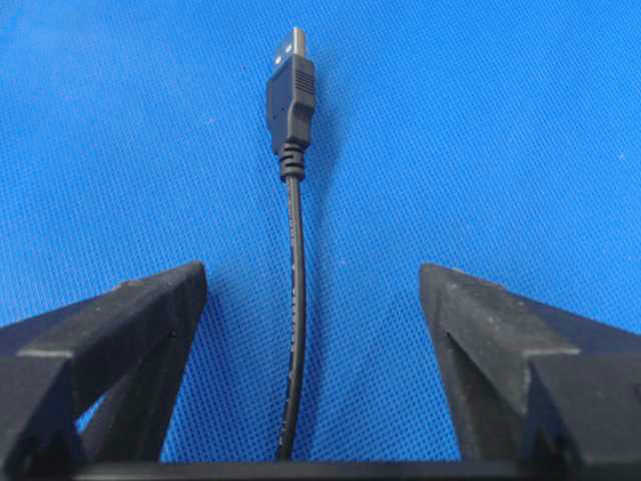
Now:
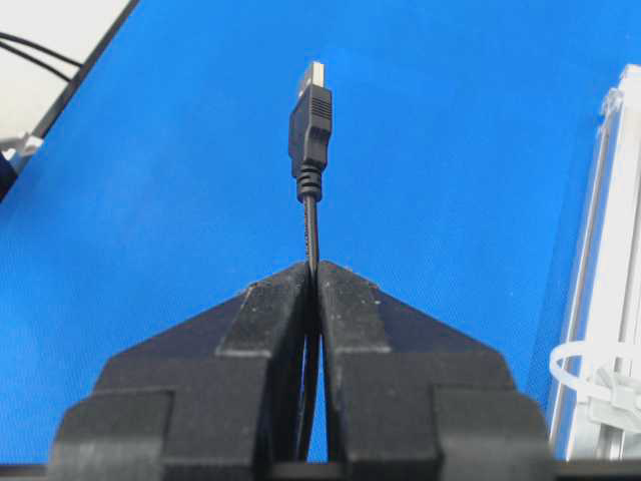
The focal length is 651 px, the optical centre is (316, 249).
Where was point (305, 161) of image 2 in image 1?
moved
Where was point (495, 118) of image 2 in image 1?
out of view
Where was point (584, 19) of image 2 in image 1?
out of view
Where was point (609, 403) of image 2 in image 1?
out of view
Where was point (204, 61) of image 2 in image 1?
out of view
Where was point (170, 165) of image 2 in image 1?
out of view
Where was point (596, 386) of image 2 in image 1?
out of view
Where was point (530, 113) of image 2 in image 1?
out of view
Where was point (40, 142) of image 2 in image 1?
out of view
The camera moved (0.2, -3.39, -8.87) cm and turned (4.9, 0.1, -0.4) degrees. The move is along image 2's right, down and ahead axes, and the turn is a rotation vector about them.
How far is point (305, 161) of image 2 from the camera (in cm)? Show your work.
In image 1: it moved, so can't triangulate
Depth ≈ 16.8 cm
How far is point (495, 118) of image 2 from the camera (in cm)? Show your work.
In image 1: out of view, so can't triangulate
Depth ≈ 33.6 cm
